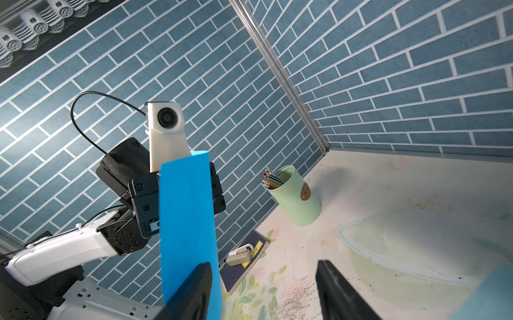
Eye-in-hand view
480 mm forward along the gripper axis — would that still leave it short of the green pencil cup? Nope.
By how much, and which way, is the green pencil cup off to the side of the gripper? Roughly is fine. 100 mm to the right.
